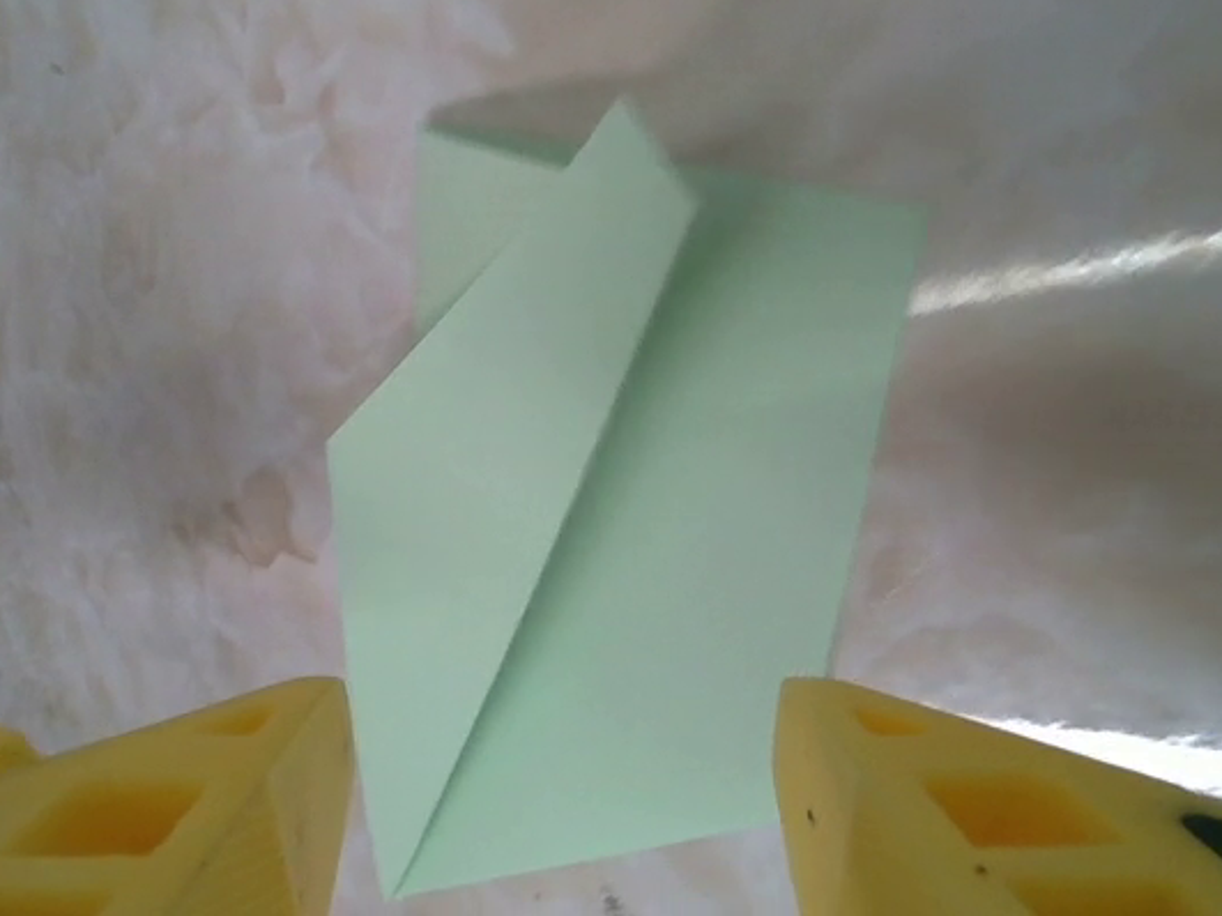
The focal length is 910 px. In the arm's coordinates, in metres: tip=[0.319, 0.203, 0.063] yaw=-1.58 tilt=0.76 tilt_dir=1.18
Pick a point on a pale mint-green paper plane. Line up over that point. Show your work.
Pale mint-green paper plane: at (601, 482)
Going straight down, the gripper lands at: (813, 561)
Offset right in the image: about -0.040 m
Offset up in the image: about 0.005 m
Image right, in the arm's axes = (cos(yaw), sin(yaw)) = (cos(-1.58), sin(-1.58)) = (-0.009, -1.000)
Image up, in the arm's axes = (-sin(yaw), cos(yaw)) = (1.000, -0.009)
Move = offset right * image right + offset up * image up = -0.040 * (-0.009, -1.000) + 0.005 * (1.000, -0.009) = (0.005, 0.040) m
Goal = tip + move = (0.319, 0.203) + (0.005, 0.040) = (0.324, 0.243) m
Length of the move = sqrt(0.005^2 + 0.040^2) = 0.040 m
Lined up before moving (within 0.02 m)? 0.040 >= 0.02, so no
